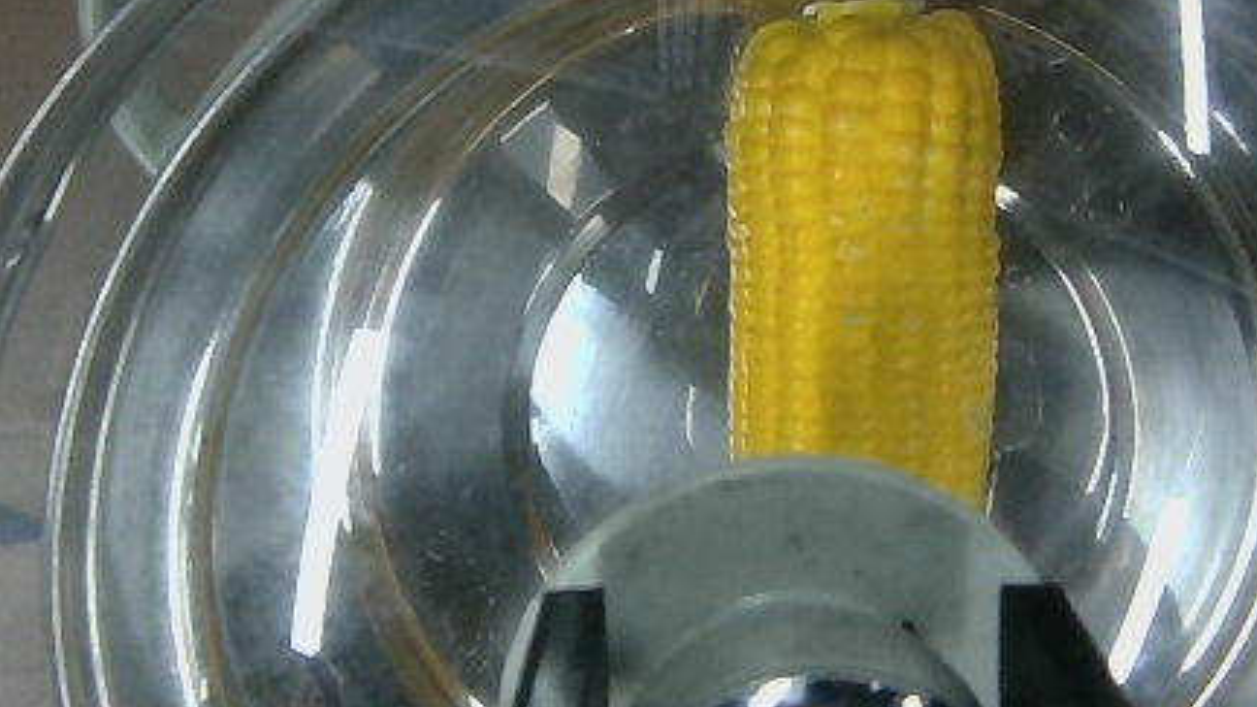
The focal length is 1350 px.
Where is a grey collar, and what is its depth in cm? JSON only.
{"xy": [784, 536], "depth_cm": 15.5}
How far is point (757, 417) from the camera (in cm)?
24.3
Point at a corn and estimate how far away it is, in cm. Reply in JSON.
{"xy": [868, 205], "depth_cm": 22.7}
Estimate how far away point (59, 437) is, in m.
0.20
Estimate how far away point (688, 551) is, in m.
0.15
